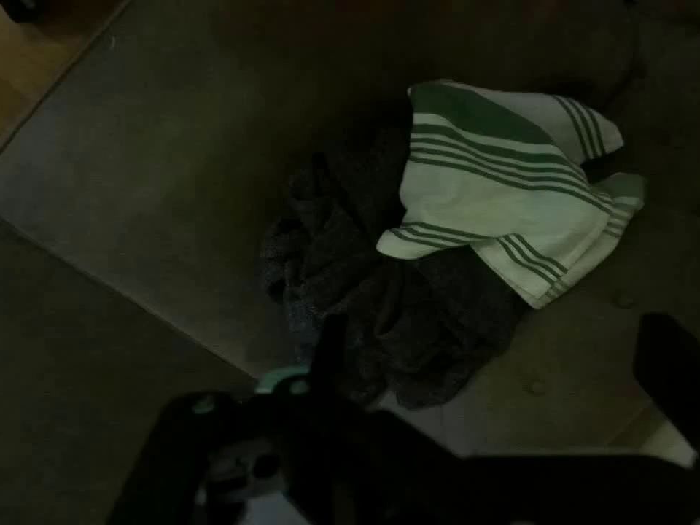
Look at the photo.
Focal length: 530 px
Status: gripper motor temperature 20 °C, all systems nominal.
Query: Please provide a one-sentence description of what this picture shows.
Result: The picture shows a dimly lit view of a white and green striped cloth lying partly on a crumpled dark fabric on a cushioned surface, with dark gripper parts at the lower edge.
Query: What is the depth value of the point at x=9, y=76? (in cm) No need to be exact.
Result: about 130 cm
Query: Not the pixel distance, the real one: how far is the point at x=254, y=82 from the striped cloth near x=503, y=183? (in cm) No need to be exact.
Result: about 33 cm
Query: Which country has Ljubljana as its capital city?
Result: Slovenia
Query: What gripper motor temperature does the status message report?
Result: 20 °C
Query: Judge whether the striped cloth near x=503, y=183 lies more than 36 cm away from the camera.
Result: yes
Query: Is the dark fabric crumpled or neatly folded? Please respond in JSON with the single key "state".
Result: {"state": "crumpled"}
